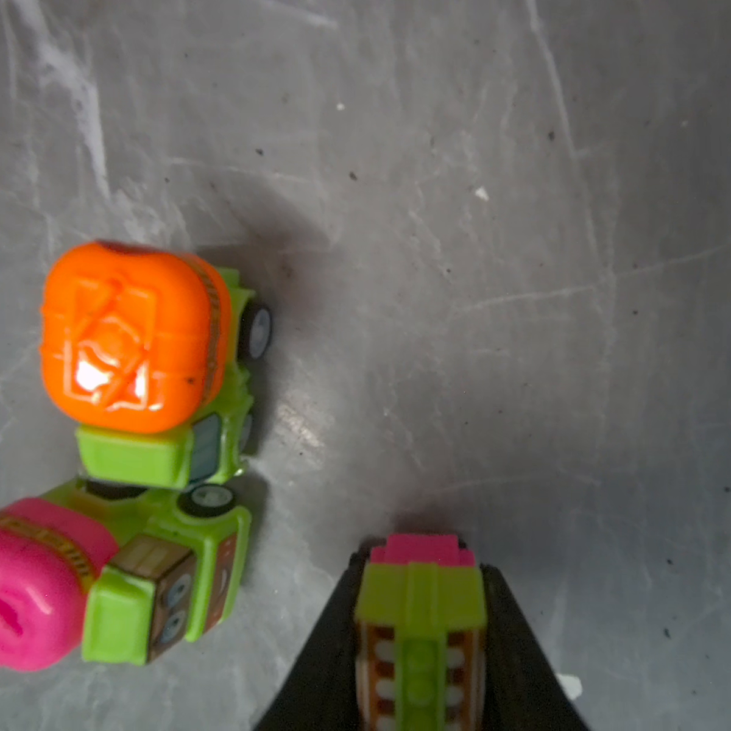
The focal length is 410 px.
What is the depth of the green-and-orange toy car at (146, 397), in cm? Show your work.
Actual size ~ 4.1 cm
Edge pixels: (135, 485), (165, 251)
Size in the image = sqrt((165 - 135)**2 + (485 - 251)**2) = 236 px
Depth = focal length * actual size / size in the image = 410 * 4.1 / 236 = 7.1 cm
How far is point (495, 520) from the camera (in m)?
0.108
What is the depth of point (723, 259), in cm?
9.6
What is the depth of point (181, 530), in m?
0.091
